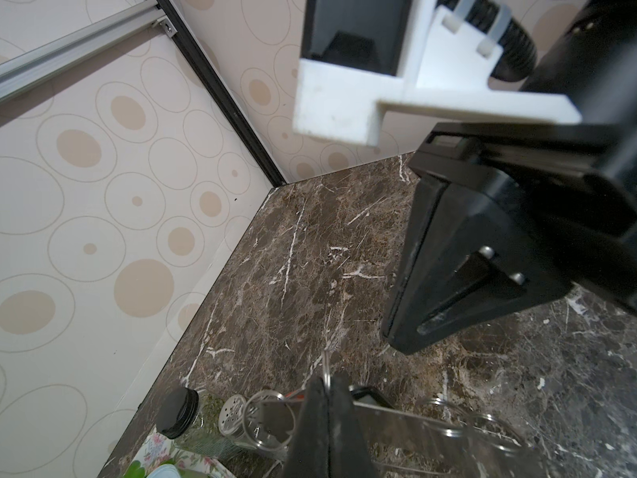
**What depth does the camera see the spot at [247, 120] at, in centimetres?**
72.8

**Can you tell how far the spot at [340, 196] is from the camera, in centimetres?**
57.0

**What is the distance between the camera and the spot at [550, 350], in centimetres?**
23.9

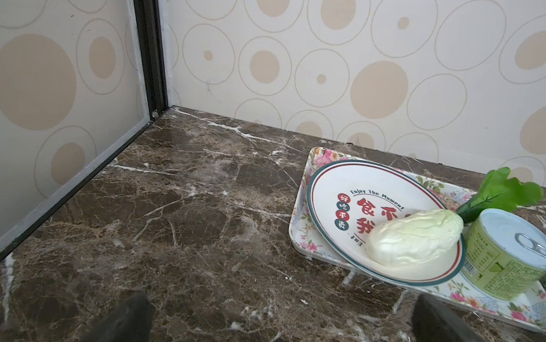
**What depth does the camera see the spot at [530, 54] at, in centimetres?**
41.9

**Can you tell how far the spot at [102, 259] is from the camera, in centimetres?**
26.8

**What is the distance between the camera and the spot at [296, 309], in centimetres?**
25.7

